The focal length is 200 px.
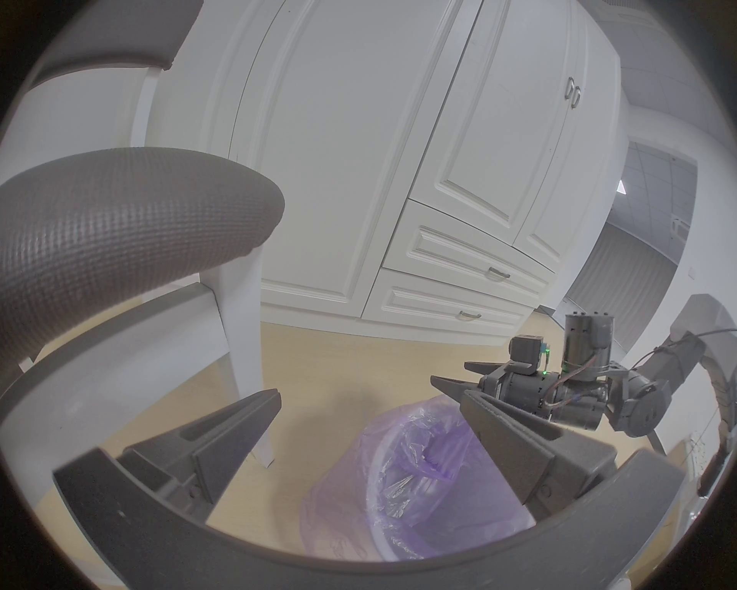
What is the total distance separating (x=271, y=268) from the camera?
1.535 feet

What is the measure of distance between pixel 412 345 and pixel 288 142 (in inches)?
27.68

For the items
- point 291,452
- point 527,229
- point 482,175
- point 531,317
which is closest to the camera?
point 291,452

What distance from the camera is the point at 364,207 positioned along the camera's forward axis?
1.387 ft

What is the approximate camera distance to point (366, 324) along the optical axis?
63.9cm

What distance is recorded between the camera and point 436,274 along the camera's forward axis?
1.817 feet

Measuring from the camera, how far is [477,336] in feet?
2.591

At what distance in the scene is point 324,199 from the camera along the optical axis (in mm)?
399

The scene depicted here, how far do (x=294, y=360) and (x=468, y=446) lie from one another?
44.1 cm

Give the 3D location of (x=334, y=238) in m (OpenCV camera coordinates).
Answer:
(-0.079, -0.134, 0.453)

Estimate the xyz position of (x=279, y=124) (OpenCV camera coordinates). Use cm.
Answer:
(-17.3, -33.5, 29.2)

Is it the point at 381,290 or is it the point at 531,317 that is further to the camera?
the point at 531,317

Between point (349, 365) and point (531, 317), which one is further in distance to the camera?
point (531, 317)

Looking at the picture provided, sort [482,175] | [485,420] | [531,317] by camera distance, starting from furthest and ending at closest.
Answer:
1. [531,317]
2. [482,175]
3. [485,420]

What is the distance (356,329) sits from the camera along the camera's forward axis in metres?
0.646

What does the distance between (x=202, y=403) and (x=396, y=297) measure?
56.0cm

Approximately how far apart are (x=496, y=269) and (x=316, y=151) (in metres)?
0.609

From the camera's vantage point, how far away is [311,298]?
53.7 cm

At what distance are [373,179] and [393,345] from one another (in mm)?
518

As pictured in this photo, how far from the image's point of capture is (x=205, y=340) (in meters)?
0.080

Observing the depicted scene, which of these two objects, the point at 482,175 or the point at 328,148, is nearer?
the point at 328,148

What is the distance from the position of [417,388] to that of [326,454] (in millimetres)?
321

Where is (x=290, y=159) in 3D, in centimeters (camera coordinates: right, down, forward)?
(-15.7, -27.4, 33.8)
